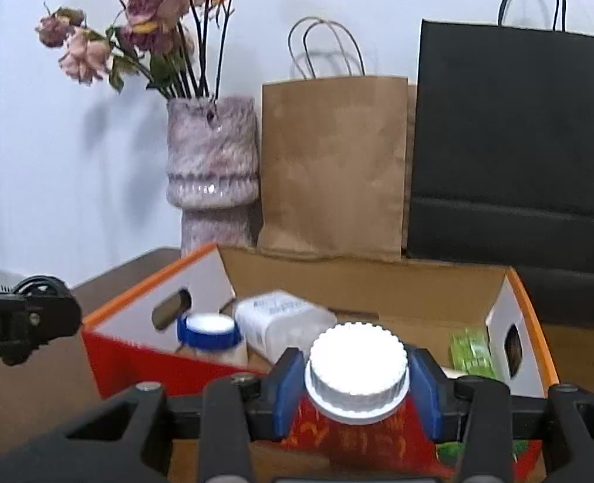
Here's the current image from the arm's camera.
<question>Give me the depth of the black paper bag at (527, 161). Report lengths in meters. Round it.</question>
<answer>~0.41 m</answer>
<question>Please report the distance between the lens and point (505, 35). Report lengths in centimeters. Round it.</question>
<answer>~39 cm</answer>
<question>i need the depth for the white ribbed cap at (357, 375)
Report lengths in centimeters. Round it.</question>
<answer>~13 cm</answer>
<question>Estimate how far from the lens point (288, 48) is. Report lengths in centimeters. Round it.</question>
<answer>~60 cm</answer>
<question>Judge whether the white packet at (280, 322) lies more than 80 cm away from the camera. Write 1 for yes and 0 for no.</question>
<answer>0</answer>
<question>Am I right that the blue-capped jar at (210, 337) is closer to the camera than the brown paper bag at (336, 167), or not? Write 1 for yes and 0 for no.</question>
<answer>1</answer>
